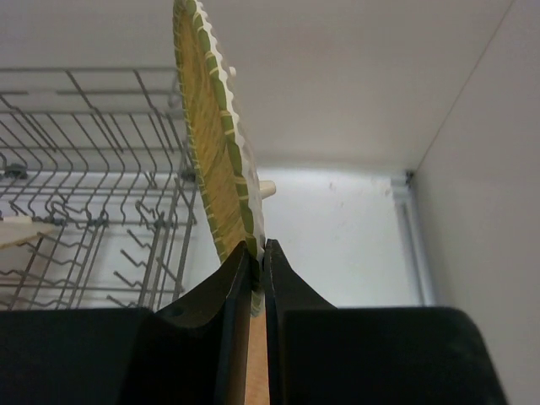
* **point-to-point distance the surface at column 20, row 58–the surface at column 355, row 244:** 0.55 m
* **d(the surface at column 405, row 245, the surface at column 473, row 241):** 0.12 m
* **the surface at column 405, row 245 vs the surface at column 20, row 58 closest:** the surface at column 20, row 58
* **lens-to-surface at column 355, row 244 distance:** 0.55 m
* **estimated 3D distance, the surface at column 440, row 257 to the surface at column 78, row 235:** 0.58 m
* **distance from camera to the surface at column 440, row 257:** 0.52 m
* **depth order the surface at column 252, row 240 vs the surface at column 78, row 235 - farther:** the surface at column 78, row 235
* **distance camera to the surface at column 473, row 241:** 0.44 m
